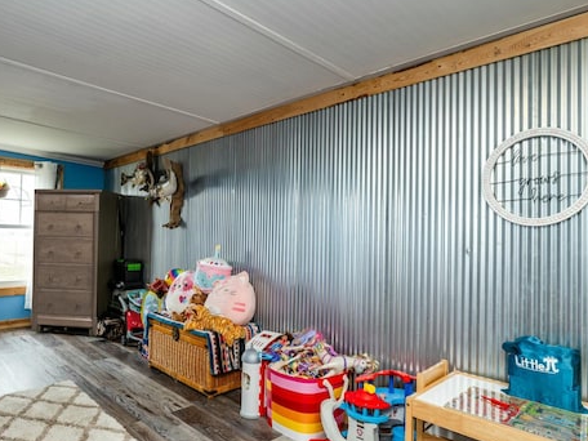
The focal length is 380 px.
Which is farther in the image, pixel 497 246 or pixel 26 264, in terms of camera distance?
pixel 26 264

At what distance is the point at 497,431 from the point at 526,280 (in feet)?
2.72

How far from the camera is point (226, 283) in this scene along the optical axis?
129 inches

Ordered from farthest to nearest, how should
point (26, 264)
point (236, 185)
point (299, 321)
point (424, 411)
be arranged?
point (26, 264) > point (236, 185) > point (299, 321) > point (424, 411)

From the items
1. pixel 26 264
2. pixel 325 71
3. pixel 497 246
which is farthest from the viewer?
pixel 26 264

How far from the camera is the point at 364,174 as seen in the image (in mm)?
2768

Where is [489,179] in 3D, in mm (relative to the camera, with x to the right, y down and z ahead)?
(1056, -221, 2236)

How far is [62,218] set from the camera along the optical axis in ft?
15.0

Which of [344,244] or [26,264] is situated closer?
[344,244]

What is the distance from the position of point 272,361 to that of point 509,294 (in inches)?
60.9

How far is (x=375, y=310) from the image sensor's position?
8.73 feet

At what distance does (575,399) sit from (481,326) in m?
0.50

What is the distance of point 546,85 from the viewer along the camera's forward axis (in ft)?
6.92

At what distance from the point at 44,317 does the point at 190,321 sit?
2.72 meters

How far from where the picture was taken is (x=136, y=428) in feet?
7.90

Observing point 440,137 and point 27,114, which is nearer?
point 440,137

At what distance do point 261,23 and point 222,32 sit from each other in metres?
0.23

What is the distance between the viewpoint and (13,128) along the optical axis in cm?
382

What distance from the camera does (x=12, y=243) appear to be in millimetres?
4795

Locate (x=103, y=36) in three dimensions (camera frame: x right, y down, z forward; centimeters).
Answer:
(-108, -104, 206)

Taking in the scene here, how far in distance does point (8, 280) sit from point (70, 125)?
255cm

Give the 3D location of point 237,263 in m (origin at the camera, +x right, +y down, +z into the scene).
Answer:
(-0.56, 0.42, 3.63)

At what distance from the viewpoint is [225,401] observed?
9.60ft
